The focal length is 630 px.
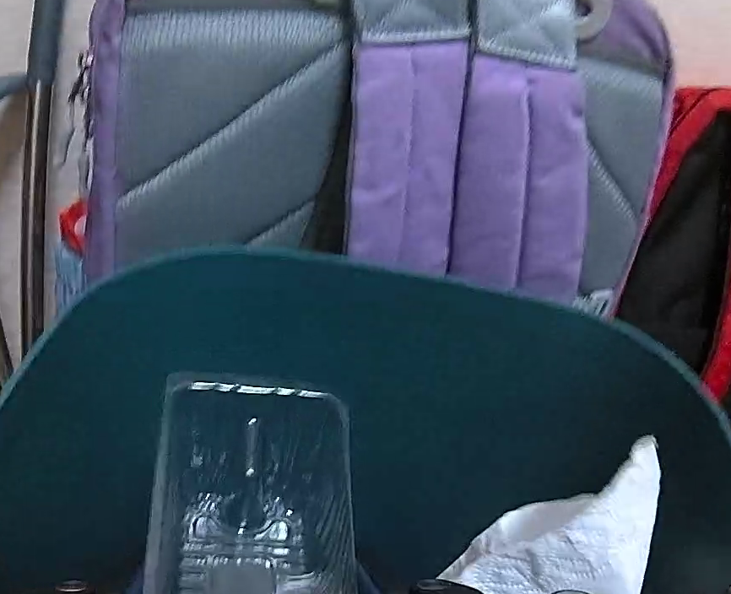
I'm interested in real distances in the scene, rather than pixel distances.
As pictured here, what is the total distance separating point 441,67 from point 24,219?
30.1 cm

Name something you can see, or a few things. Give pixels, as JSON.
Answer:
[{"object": "clear plastic container", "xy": [251, 517]}]

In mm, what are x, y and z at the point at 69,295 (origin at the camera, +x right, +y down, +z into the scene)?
(-189, -5, 374)

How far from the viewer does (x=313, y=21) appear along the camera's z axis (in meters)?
0.242

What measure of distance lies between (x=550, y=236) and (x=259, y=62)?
15.1cm

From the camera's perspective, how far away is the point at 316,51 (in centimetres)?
24.7

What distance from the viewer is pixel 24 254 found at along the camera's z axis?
1.309 feet

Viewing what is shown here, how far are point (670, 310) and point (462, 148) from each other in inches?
11.31

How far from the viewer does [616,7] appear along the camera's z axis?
0.870 ft

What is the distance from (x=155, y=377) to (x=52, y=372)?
0.053 metres

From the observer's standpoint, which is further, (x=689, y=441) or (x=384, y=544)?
(x=384, y=544)

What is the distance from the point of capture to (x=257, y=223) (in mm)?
285

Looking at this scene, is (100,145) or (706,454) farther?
(100,145)

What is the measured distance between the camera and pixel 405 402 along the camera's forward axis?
0.249 meters

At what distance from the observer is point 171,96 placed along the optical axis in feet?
0.816

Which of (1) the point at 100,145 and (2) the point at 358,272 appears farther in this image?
(1) the point at 100,145

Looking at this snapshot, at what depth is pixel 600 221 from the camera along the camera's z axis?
32.6 centimetres

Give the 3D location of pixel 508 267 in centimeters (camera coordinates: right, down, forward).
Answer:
(6.8, -1.5, 29.5)
